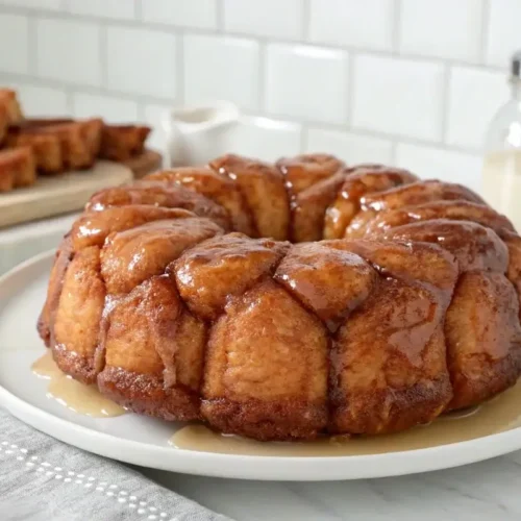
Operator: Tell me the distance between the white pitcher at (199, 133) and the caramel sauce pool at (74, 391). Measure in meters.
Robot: The direct distance between the white pitcher at (199, 133) and the caramel sauce pool at (74, 391) works out to 0.458m.
